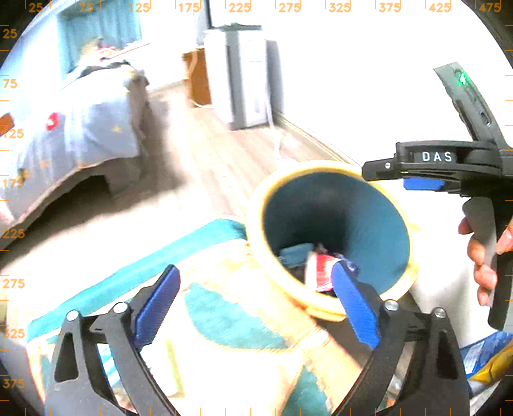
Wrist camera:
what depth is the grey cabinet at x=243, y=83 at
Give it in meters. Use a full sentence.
The range from the camera to the grey cabinet at x=243, y=83 is 0.852 metres.
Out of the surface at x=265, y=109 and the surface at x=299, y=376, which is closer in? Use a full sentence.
In this photo, of the surface at x=265, y=109 and the surface at x=299, y=376, the one closer to the camera is the surface at x=299, y=376.
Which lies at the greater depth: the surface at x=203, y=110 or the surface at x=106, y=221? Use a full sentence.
Given the surface at x=203, y=110 and the surface at x=106, y=221, the farther one from the lens is the surface at x=203, y=110.
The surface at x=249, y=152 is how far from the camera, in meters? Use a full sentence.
The surface at x=249, y=152 sits 0.854 metres from the camera.
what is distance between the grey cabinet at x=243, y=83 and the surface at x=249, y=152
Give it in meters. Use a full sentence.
Between the grey cabinet at x=243, y=83 and the surface at x=249, y=152, the distance is 0.396 metres.
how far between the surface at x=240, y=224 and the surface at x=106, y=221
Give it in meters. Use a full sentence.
In the real scene, the surface at x=240, y=224 and the surface at x=106, y=221 are separated by 0.638 metres, point to point.
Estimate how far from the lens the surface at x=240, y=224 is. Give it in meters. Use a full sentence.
The photo places the surface at x=240, y=224 at a depth of 0.310 metres.
